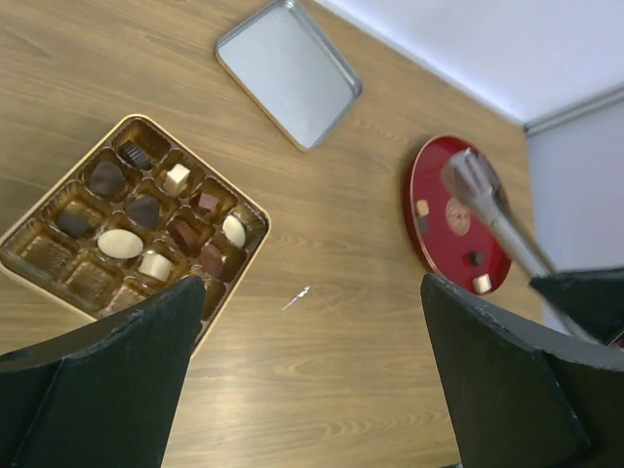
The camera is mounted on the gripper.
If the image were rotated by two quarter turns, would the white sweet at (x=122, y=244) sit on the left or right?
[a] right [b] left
[a] right
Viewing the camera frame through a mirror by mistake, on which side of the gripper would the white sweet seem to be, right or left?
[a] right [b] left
[a] right
